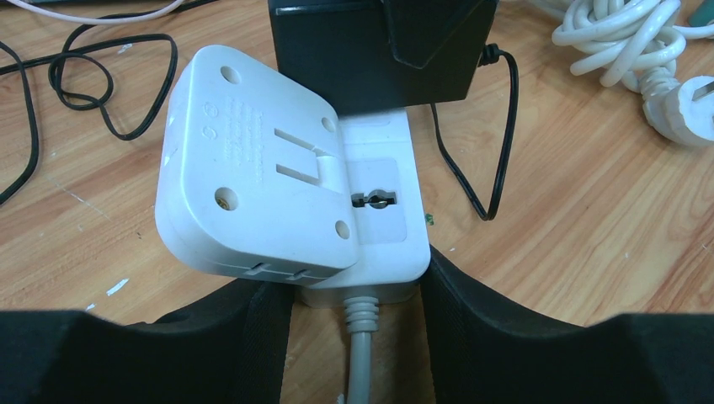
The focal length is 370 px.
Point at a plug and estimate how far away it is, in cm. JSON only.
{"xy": [678, 108], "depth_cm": 17.8}
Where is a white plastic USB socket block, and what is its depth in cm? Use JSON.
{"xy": [289, 197], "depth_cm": 10.2}
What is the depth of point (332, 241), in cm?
10.6
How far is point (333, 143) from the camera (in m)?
0.13
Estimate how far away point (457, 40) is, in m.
0.12
